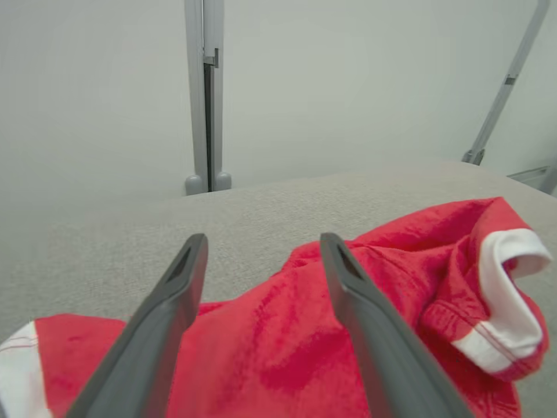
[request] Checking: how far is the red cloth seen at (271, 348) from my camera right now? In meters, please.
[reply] 0.144 m
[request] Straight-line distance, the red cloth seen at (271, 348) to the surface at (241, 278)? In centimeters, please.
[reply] 9.5 cm
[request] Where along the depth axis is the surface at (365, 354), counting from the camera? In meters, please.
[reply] 0.067 m
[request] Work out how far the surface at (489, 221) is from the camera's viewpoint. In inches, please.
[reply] 7.1 in
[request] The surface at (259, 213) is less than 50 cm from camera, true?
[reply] Yep
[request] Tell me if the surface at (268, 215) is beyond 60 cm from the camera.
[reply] Nope
